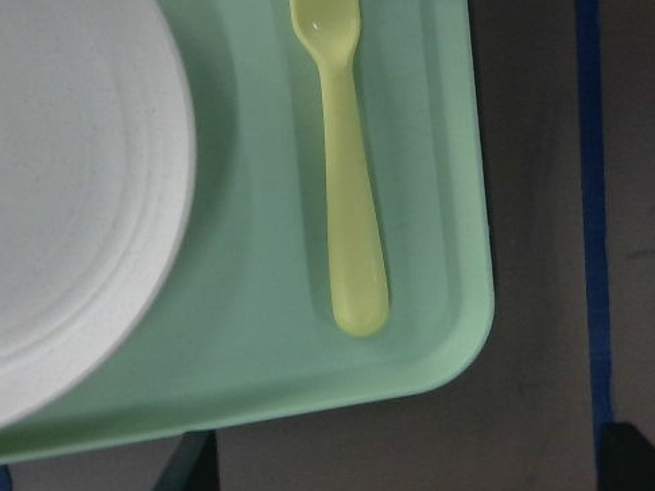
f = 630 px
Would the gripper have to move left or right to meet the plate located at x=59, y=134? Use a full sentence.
To grasp the plate located at x=59, y=134, the jaws have to slide left.
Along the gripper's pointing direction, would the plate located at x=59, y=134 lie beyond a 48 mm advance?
yes
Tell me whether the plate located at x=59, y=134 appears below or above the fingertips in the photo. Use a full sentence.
The plate located at x=59, y=134 appears above the fingertips in the photo.
